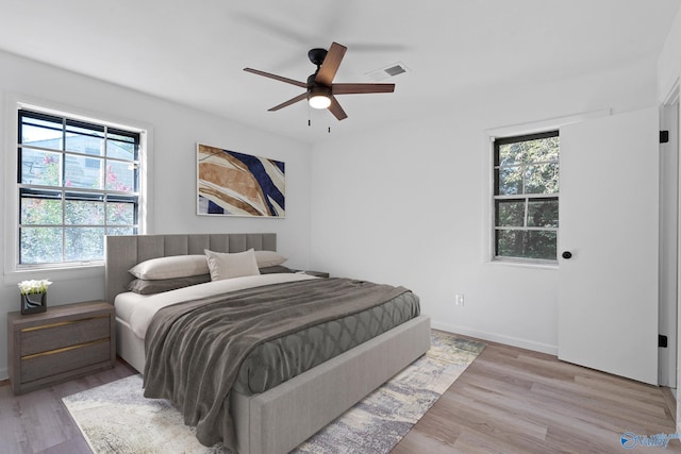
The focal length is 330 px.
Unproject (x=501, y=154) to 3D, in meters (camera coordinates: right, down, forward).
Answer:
(1.77, -0.79, 3.65)

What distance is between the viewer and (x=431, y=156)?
13.0ft

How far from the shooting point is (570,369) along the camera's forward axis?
9.32 ft

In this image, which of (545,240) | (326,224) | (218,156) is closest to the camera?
(545,240)

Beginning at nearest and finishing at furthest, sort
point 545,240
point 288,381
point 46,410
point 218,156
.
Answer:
point 288,381 < point 46,410 < point 545,240 < point 218,156

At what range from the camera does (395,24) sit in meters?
2.22

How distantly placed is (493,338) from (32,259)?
4.39 metres

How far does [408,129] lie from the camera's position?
13.7 ft

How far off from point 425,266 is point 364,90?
237 centimetres

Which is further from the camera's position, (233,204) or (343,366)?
(233,204)

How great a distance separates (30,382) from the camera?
238 centimetres

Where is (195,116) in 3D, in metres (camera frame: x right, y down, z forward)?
(-1.69, -1.28, 3.85)

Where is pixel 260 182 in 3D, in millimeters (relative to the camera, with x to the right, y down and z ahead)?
(-1095, -609, 4527)

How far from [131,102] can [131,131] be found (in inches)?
11.3

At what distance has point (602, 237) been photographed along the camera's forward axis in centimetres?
278

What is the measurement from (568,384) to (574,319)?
1.98ft

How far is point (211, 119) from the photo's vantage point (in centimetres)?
401

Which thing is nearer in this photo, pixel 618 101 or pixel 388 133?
pixel 618 101

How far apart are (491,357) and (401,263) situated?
1.53 metres

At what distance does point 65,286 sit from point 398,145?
3.77 metres

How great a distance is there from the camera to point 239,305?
96.3 inches

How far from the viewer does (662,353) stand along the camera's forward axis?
101 inches

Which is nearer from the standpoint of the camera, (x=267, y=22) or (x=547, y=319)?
(x=267, y=22)
